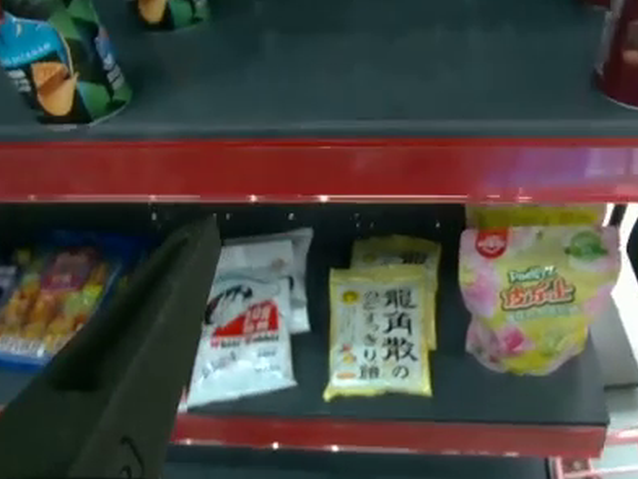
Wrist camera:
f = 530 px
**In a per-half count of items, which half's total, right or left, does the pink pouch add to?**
right

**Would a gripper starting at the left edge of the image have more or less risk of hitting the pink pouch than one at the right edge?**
less

